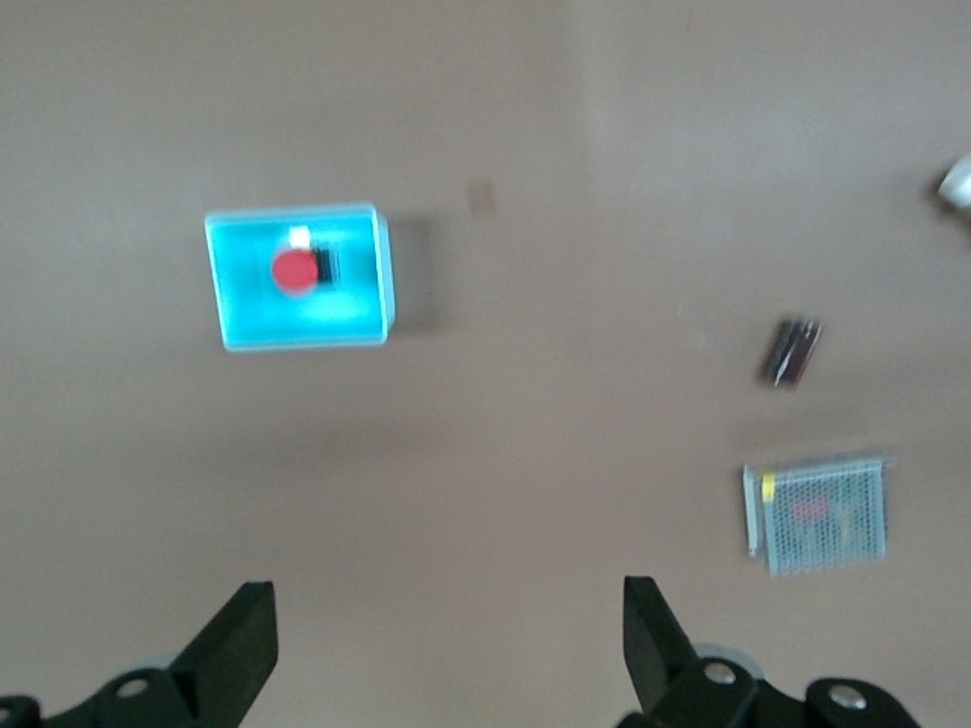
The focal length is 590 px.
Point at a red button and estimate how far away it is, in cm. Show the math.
Location: (295, 266)
Opposite edges: (272, 271), (317, 271)
Size in pixels = 317 - 272 = 45 px
Real size: about 3.7 cm
Distance from the camera = focal length * real size / size in pixels = 590 * 3.7 / 45 = 48.5 cm
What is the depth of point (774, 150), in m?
0.514
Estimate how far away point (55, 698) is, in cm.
67.8
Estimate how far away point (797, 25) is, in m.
0.491
